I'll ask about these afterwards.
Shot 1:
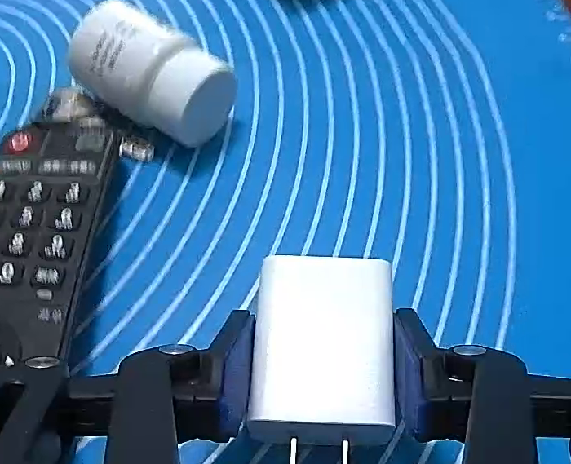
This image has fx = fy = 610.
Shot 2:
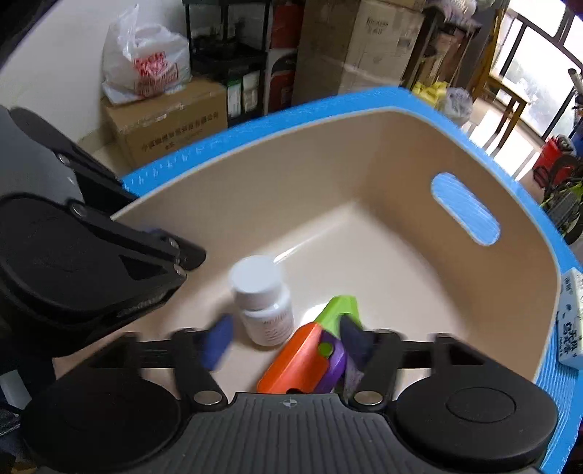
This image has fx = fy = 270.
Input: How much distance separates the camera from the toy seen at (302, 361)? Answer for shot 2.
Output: 163 millimetres
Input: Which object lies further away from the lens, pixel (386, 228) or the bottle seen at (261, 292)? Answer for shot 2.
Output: pixel (386, 228)
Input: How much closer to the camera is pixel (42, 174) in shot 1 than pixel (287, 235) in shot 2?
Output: 49 millimetres
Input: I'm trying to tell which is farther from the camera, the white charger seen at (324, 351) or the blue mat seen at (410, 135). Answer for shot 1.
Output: the blue mat
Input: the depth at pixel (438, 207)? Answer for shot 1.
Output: 211 millimetres
